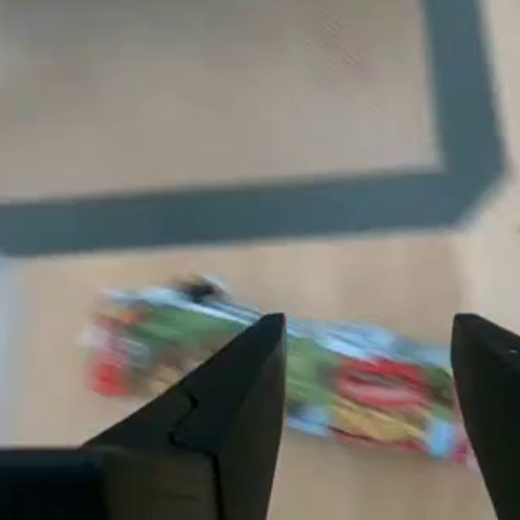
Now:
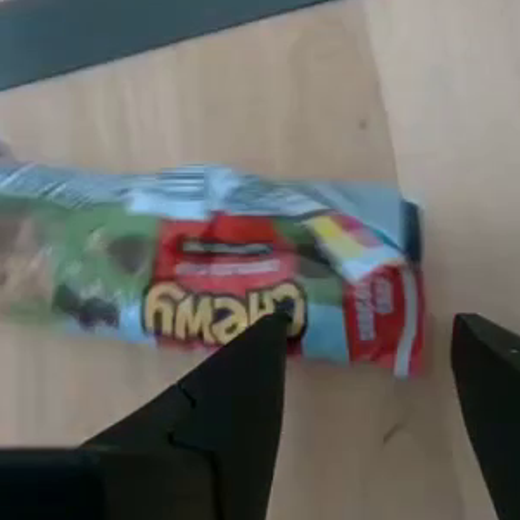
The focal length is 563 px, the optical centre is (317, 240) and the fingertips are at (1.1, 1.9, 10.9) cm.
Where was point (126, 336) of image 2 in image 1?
[309, 429]
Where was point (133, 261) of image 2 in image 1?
[322, 380]
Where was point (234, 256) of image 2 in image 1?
[385, 384]
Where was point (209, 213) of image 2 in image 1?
[370, 355]
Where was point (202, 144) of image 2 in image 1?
[352, 308]
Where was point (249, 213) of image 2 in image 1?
[398, 359]
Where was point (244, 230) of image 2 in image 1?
[394, 369]
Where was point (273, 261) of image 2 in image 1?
[411, 391]
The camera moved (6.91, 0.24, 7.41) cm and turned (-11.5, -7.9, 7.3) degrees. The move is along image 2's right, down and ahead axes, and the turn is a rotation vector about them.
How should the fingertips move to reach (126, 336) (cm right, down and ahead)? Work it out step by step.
Same point in image 1: (309, 429)
Lens distortion: small
Corrected for the turn = (309, 429) rotated by (11.5, 7.9, -7.3) degrees = (402, 306)
Shift in x = 402 - 126 = 276 px
Pixels from centre = 402 - 317 = 85 px
Depth = (focal length * move right - pixels from centre * move ahead) / shift = (563 * 6.91 - 85 * 7.41) / 276 = (3890.33 - 629.85) / 276 = 3260.48 / 276 = 11.8 cm
Right of the camera = (x - centre x) * depth / focal length = (126 - 317) * 11.8 / 563 = -4.0 cm
Down from the camera = (y - centre y) * depth / focal length = (336 - 240) * 11.8 / 563 = 2.0 cm
From the fingertips = (right, down, depth) - fingertips = (-4.0, 2.0, 11.8) - (1.1, 1.9, 10.9) = (-5.1, 0.1, 0.9) cm
Between the fingers? no
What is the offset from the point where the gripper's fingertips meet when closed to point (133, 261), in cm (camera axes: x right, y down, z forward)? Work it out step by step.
Same point in image 1: (322, 380)
Lens distortion: small
Corrected for the turn = (322, 380) rotated by (11.5, 7.9, -7.3) degrees = (409, 259)
Shift in x = 409 - 133 = 276 px
Pixels from centre = 409 - 317 = 92 px
Depth = (focal length * move right - pixels from centre * move ahead) / shift = (563 * 6.91 - 92 * 7.41) / 276 = (3890.33 - 681.72) / 276 = 3208.61 / 276 = 11.6 cm
Right of the camera = (x - centre x) * depth / focal length = (133 - 317) * 11.6 / 563 = -3.8 cm
Down from the camera = (y - centre y) * depth / focal length = (261 - 240) * 11.6 / 563 = 0.4 cm
From the fingertips = (right, down, depth) - fingertips = (-3.8, 0.4, 11.6) - (1.1, 1.9, 10.9) = (-4.9, -1.5, 0.7) cm
Between the fingers? maybe
